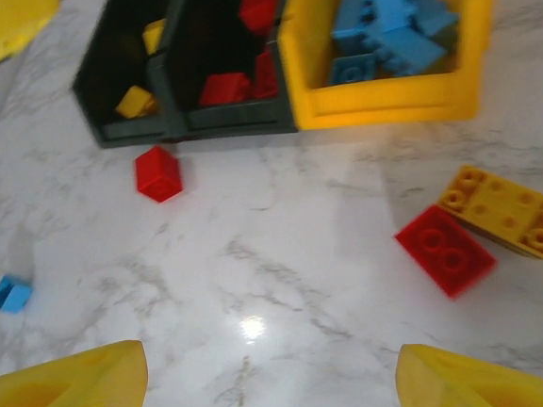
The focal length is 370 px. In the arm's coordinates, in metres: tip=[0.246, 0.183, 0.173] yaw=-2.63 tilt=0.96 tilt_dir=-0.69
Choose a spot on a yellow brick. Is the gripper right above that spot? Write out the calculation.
Yellow brick: at (528, 220)
Where the gripper would land: (396, 378)
Error right in the image ≈ 0.085 m
Error up in the image ≈ 0.077 m
Image right, in the arm's axes = (cos(yaw), sin(yaw)) = (cos(-2.63), sin(-2.63)) = (-0.872, -0.490)
Image up, in the arm's axes = (-sin(yaw), cos(yaw)) = (0.490, -0.872)
Move = error right × image right + error up × image up = 0.085 × (-0.872, -0.490) + 0.077 × (0.490, -0.872) = (-0.036, -0.109) m
Goal = tip + move = (0.246, 0.183) + (-0.036, -0.109) = (0.210, 0.074) m
Distance to move = √((-0.036)² + (-0.109)²) = 0.115 m
Lined up (within 0.02 m)? 0.115 ≥ 0.02, so no
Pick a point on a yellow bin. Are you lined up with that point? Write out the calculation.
Yellow bin: at (446, 95)
Where the gripper would land: (396, 378)
Error right in the image ≈ 0.060 m
Error up in the image ≈ 0.160 m
Image right, in the arm's axes = (cos(yaw), sin(yaw)) = (cos(-2.63), sin(-2.63)) = (-0.872, -0.490)
Image up, in the arm's axes = (-sin(yaw), cos(yaw)) = (0.490, -0.872)
Move = error right × image right + error up × image up = 0.060 × (-0.872, -0.490) + 0.160 × (0.490, -0.872) = (0.026, -0.169) m
Goal = tip + move = (0.246, 0.183) + (0.026, -0.169) = (0.272, 0.014) m
Distance to move = √(0.026² + (-0.169)²) = 0.171 m
Lined up (within 0.02 m)? 0.171 ≥ 0.02, so no
